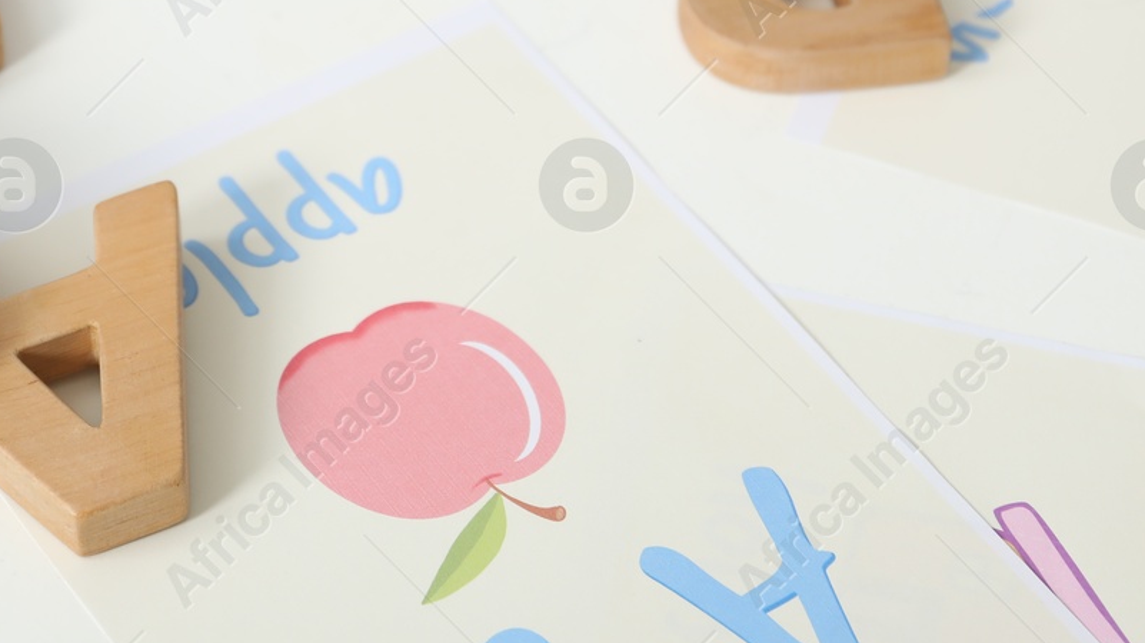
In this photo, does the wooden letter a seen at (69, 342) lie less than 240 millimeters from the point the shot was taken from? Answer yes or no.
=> no
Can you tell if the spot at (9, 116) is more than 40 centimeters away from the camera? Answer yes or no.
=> yes
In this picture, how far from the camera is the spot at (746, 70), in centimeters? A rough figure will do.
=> 59 centimeters
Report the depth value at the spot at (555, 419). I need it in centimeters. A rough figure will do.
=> 54 centimeters
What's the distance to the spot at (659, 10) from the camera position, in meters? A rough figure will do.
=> 0.60 meters
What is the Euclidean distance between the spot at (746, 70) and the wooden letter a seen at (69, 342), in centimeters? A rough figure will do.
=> 14 centimeters
